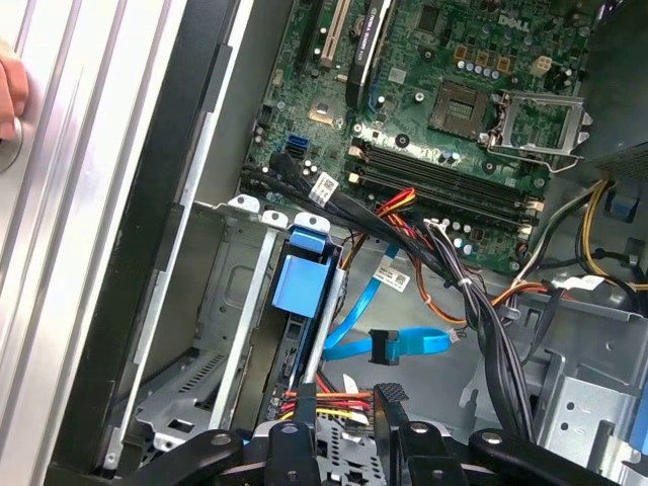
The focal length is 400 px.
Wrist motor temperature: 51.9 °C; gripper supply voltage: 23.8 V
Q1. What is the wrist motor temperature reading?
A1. The wrist motor temperature reads 51.9 °C.

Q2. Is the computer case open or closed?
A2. The computer case is open, with its insides showing.

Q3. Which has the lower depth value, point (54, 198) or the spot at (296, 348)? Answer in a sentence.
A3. The closer one is the spot at (296, 348).

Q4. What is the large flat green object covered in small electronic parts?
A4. A computer motherboard.

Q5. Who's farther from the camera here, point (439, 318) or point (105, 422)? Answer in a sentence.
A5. My answer is point (439, 318).

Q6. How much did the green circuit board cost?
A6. The photo doesn't show a price, so I can't tell what the circuit board cost.

